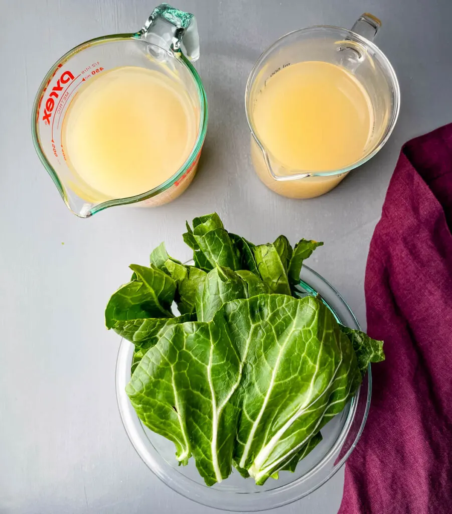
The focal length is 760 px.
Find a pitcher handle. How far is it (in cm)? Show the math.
Location: (172, 30)
Edge pixels: (148, 17), (198, 46)
Span in pixels = sqrt((198 - 148)^2 + (46 - 17)^2) = 58 px
Actual span: about 5.0 cm
Distance = focal length * actual span / span in pixels = 760 * 5.0 / 58 = 65.5 cm
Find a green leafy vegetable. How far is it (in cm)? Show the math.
Location: (237, 353)
Edge pixels: (154, 250), (310, 450)
Span in pixels = sqrt((310 - 154)^2 + (450 - 250)^2) = 254 px
Actual span: about 19.3 cm
Distance = focal length * actual span / span in pixels = 760 * 19.3 / 254 = 57.7 cm
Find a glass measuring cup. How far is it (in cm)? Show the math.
Location: (102, 57)
Edge pixels: (57, 188), (184, 13)
Span in pixels = sqrt((184 - 57)^2 + (188 - 13)^2) = 216 px
Actual span: about 19.4 cm
Distance = focal length * actual span / span in pixels = 760 * 19.4 / 216 = 68.3 cm
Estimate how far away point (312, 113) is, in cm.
69.7
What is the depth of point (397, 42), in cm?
77.7
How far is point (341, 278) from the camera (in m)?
0.766
